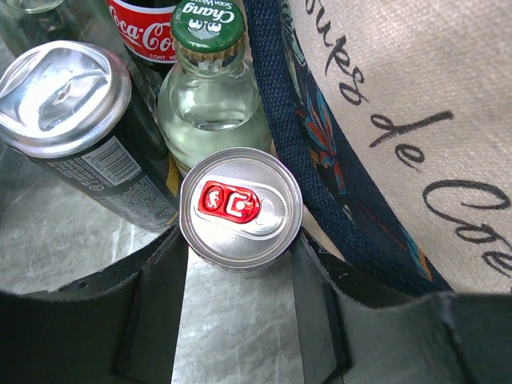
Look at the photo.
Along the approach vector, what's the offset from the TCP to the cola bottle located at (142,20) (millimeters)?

75 mm from the fingertips.

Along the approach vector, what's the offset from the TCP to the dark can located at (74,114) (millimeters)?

18 mm from the fingertips.

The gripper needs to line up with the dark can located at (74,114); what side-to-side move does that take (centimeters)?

Should be 6.4 cm to the left.

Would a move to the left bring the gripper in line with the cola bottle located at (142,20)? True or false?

true

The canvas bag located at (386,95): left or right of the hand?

Right, as far as I can tell.

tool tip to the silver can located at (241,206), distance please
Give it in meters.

The silver can located at (241,206) is 0.027 m away.

